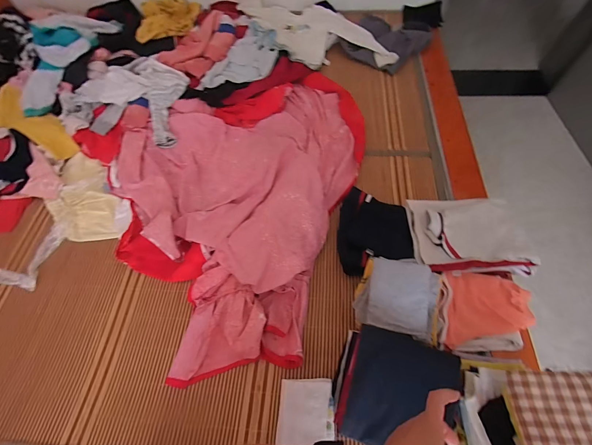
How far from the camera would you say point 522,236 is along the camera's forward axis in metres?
0.737

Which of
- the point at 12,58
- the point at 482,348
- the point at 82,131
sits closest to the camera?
the point at 482,348

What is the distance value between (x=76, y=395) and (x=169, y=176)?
2.086 feet

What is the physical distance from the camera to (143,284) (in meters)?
0.825

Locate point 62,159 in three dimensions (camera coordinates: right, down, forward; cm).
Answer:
(-81.1, -21.9, 101.0)

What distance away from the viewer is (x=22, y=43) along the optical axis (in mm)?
1152

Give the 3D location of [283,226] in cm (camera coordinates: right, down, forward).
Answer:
(-3.4, 1.1, 76.8)

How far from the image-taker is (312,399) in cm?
62.7

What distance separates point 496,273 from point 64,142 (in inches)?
56.74

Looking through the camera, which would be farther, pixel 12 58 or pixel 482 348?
pixel 12 58

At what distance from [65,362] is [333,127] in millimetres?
1062

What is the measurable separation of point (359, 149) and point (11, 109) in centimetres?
129.3

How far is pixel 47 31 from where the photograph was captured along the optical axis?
118.2cm

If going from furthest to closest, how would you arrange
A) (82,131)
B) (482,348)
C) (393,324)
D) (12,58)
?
(12,58), (82,131), (482,348), (393,324)

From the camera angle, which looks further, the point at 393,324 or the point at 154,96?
the point at 154,96

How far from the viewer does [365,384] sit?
0.552m

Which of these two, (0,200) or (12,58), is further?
(12,58)

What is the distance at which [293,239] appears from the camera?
2.473 ft

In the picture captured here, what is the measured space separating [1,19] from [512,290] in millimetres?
2021

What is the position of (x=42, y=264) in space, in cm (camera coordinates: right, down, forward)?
(-74.5, 12.3, 85.5)

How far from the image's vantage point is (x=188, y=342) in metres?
0.735

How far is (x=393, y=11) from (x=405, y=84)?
54.9 cm

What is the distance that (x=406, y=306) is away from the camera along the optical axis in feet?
1.993
